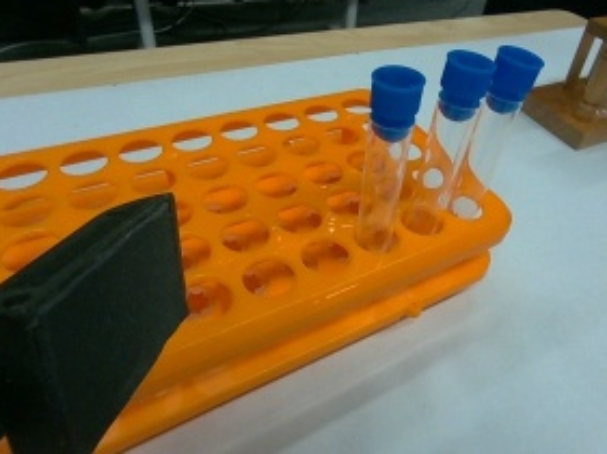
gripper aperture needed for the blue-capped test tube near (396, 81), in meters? 0.014
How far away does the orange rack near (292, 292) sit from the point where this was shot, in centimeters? 15.8
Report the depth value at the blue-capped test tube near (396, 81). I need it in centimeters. 14.4
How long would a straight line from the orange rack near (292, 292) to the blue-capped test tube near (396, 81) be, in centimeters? 7.7
